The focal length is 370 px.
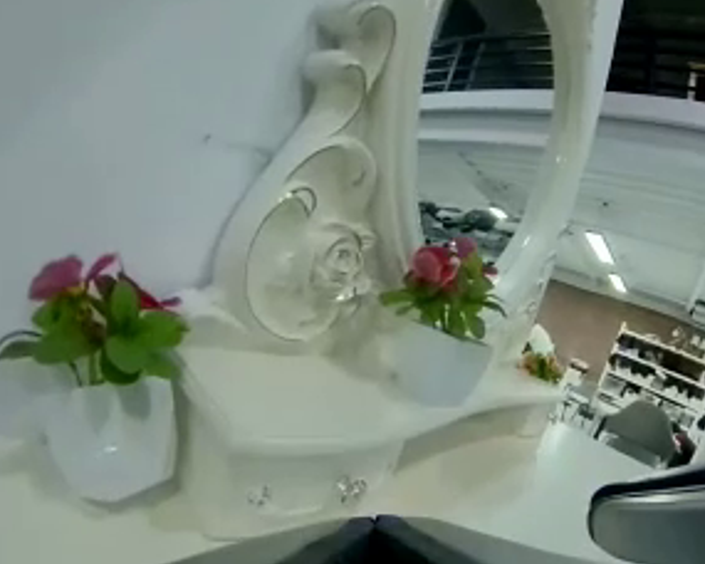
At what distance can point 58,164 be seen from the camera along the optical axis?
209mm

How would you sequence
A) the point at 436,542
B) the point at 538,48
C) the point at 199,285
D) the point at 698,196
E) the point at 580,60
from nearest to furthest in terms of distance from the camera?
the point at 436,542 → the point at 199,285 → the point at 580,60 → the point at 698,196 → the point at 538,48

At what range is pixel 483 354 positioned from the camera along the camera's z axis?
1.044 ft

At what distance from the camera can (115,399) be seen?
0.599 ft

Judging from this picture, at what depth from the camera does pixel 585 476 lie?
1.588 feet

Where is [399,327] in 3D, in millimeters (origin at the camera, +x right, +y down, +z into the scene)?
(46, 45, 364)

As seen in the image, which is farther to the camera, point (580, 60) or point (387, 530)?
point (580, 60)

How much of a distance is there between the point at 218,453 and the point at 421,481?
238 mm

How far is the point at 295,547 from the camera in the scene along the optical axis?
7.7cm

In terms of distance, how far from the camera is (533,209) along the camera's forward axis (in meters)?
0.678

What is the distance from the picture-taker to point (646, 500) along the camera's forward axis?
0.355ft

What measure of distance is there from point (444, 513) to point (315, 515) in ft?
0.470

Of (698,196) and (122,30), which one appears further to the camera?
(698,196)

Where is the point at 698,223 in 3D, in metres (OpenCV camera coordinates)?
(3.244, -0.665, 2.743)

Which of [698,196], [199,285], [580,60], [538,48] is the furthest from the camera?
[538,48]

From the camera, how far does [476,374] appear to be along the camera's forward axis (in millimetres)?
325

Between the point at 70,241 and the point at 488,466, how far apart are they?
495 millimetres

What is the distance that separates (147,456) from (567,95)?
2.695 ft

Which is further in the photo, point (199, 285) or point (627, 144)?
point (627, 144)

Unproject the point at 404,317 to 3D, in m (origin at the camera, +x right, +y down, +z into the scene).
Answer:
(0.049, 0.034, 0.352)

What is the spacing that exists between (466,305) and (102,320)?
27.3cm

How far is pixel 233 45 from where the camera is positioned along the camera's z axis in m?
0.267

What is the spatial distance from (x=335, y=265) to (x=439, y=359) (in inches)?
4.70
